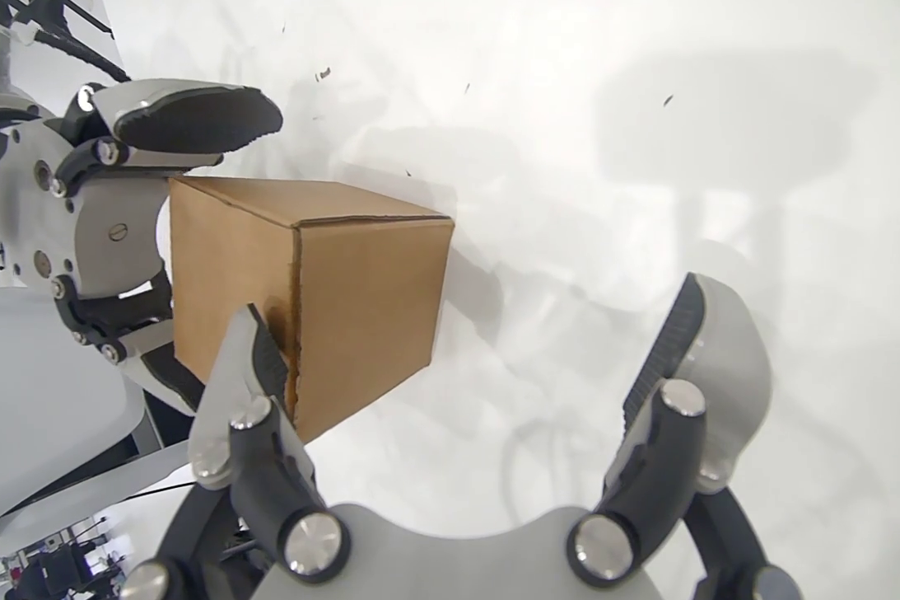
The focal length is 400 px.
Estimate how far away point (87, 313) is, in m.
0.15
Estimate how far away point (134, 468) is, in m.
0.39
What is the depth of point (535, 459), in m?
0.17
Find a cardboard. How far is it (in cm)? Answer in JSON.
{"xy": [341, 268], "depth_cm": 12.2}
